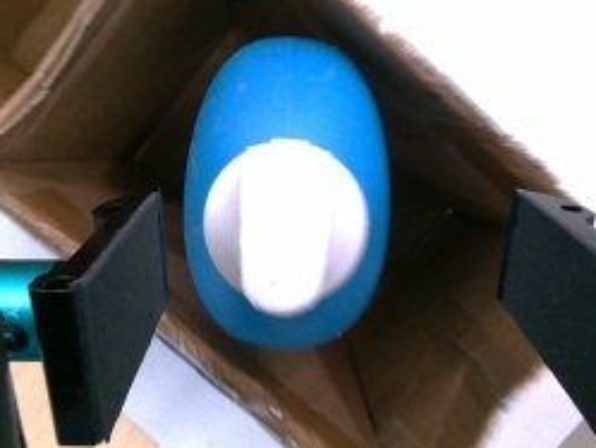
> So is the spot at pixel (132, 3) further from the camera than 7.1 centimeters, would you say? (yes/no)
Yes
